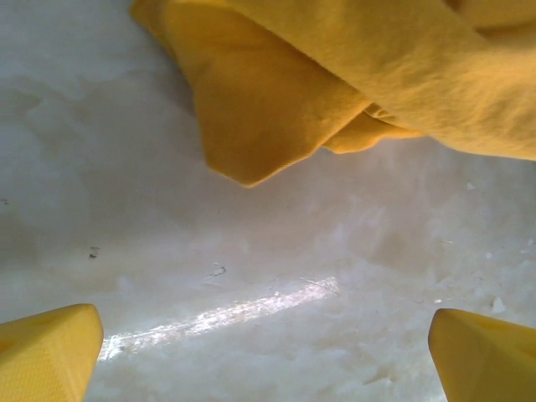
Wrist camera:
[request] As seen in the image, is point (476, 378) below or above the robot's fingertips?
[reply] In the image, point (476, 378) is below the robot's fingertips.
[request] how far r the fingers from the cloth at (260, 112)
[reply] Something like 7.5 cm.
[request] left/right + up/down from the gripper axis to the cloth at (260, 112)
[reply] The gripper should go 0.2 cm left and 4.8 cm up.
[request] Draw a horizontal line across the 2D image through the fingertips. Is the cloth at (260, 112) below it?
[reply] No.
